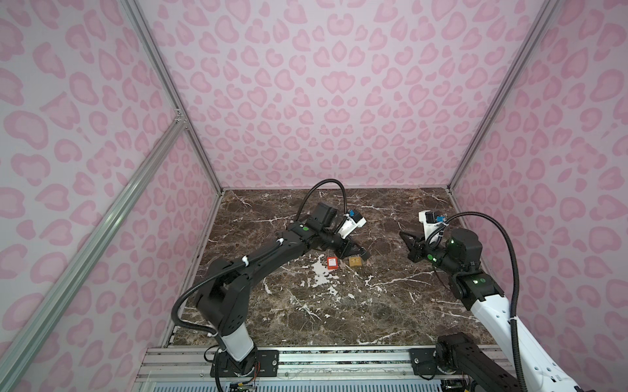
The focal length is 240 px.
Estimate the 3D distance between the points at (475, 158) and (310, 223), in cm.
84.7
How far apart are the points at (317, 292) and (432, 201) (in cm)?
70.6
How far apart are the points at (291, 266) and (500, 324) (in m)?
0.674
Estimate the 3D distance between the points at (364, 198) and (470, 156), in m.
0.503
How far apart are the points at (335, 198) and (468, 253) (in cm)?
71.2
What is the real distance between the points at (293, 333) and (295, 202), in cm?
57.5
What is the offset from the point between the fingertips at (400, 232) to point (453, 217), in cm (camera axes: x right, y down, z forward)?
9.3, -5.3, -13.5
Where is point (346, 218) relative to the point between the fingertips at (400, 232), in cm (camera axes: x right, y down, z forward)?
-17.3, -4.7, -4.3
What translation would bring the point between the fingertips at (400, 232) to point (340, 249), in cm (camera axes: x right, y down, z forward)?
-18.8, 4.6, -3.4
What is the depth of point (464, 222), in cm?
115.5
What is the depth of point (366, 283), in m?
0.913
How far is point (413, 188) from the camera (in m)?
1.237
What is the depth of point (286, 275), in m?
0.936
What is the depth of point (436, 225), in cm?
64.4
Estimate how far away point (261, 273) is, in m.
0.506
